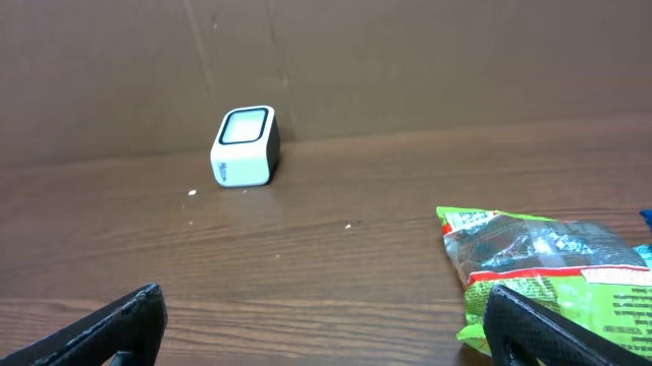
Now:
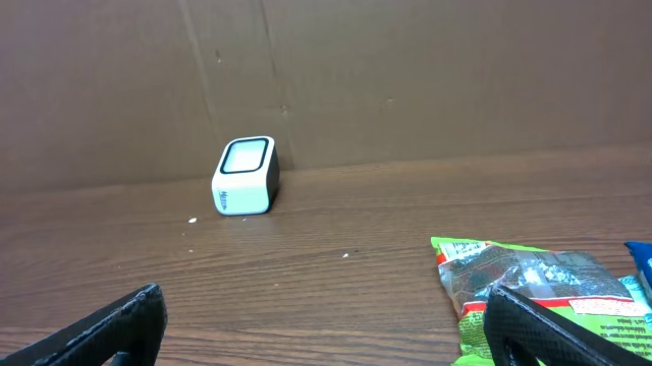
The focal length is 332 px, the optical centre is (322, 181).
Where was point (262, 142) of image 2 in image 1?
[261, 112]
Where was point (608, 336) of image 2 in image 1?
[621, 305]
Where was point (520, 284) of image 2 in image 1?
[529, 253]
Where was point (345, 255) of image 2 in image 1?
[348, 226]
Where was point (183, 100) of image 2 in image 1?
[179, 68]
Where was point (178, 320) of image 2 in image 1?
[179, 291]
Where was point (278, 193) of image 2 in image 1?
[279, 165]
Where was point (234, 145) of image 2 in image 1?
[233, 115]
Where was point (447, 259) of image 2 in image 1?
[453, 229]
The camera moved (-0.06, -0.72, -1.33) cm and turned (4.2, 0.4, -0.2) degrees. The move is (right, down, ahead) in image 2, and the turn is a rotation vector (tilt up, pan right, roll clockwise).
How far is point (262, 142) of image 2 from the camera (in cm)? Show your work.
Same point in image 1: (261, 112)
Lens distortion: small
Corrected for the turn = (261, 112) rotated by (-4.2, -0.4, 0.2) degrees = (260, 137)
Shift in y = 137 - 142 = -5 px, too small to triangulate
Estimated depth ≈ 55.6 cm
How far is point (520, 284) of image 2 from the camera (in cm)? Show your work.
Same point in image 1: (529, 253)
Lens distortion: small
Corrected for the turn = (529, 253) rotated by (-4.2, -0.4, 0.2) degrees = (529, 279)
Shift in x = 529 - 520 = 9 px, too small to triangulate
Estimated depth ≈ 26.1 cm
